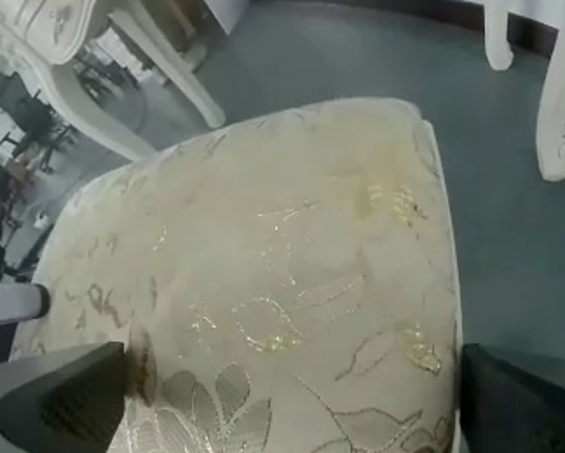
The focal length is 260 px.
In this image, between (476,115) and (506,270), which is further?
(476,115)

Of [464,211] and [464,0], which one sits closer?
[464,211]

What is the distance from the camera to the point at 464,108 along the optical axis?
21.14 inches

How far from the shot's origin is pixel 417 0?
697mm

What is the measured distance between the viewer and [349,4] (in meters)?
0.973

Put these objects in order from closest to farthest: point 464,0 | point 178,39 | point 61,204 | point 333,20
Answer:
1. point 464,0
2. point 333,20
3. point 178,39
4. point 61,204

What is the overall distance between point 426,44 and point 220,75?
95.4 centimetres

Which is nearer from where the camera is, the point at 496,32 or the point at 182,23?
the point at 496,32

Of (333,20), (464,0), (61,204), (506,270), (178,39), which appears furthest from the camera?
(61,204)

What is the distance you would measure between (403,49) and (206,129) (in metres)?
0.776

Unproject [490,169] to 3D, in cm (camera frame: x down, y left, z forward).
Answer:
(-11.6, -43.5, 45.5)

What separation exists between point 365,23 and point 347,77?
0.372 metres

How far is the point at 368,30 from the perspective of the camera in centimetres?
84.2

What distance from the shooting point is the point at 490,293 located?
36.9 cm

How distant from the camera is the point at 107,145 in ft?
1.833

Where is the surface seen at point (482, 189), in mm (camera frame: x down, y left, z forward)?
(-73, -402, 450)

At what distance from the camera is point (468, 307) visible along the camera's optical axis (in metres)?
0.378

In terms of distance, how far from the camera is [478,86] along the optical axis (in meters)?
0.540

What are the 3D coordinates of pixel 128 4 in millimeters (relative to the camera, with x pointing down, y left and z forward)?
(-589, 418, 515)

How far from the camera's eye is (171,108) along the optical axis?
4.148 feet

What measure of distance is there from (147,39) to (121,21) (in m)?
0.090

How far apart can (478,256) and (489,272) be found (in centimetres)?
3.4

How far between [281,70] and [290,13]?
2.040 ft
